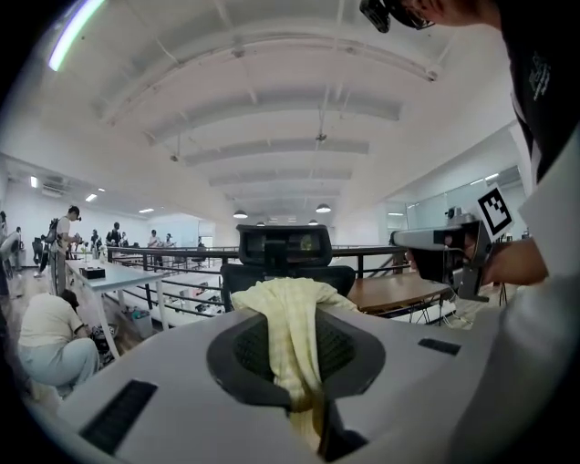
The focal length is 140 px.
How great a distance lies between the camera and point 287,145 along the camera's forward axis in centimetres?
345.1

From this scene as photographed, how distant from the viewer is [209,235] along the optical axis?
5929mm

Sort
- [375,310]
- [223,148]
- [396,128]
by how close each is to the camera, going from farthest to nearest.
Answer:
[223,148] > [396,128] > [375,310]

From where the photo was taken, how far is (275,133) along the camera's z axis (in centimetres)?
296.8

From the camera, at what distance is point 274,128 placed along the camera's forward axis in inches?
110.48

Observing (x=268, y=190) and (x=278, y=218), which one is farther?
(x=278, y=218)

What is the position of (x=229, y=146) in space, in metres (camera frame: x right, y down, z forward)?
(-1.683, -2.386, 3.283)

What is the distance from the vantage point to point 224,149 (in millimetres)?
3364

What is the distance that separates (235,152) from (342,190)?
473.5cm

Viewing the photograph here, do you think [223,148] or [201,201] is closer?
[223,148]

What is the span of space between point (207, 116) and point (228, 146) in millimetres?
1187

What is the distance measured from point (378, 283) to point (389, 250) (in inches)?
16.39

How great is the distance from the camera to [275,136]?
3069 millimetres

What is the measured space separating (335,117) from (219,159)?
329.8 centimetres

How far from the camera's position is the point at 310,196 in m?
5.962

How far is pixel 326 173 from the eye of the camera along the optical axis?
15.512ft

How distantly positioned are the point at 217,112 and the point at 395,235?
3.466 m

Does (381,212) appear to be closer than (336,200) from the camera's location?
Yes

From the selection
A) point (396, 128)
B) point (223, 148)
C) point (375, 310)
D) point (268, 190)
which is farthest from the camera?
point (268, 190)

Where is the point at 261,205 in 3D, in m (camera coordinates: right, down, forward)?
(-1.431, -1.320, 6.699)

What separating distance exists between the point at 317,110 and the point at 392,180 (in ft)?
7.473

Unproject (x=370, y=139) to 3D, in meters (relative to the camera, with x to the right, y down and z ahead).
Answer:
(2.160, -2.477, 2.973)

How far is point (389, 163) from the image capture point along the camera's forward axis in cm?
266.1
